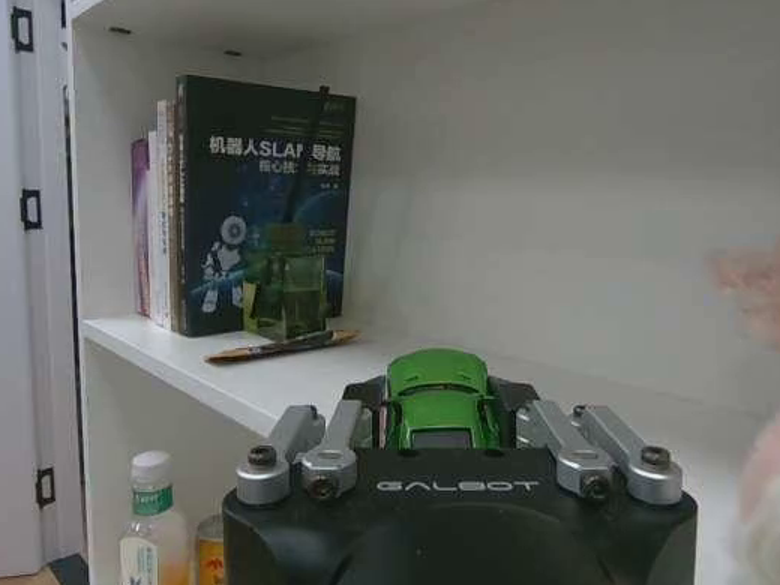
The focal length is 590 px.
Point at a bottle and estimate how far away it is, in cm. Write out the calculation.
Pixel: (153, 546)
Endpoints: (123, 534), (186, 534)
Size in the image = 186 - 123 = 63 px
Actual size ~ 6.4 cm
Distance from the camera = focal length * actual size / size in the image = 590 * 6.4 / 63 = 59.9 cm
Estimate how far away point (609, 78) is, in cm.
44.8
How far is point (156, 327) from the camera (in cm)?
63.6
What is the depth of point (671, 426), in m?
0.373
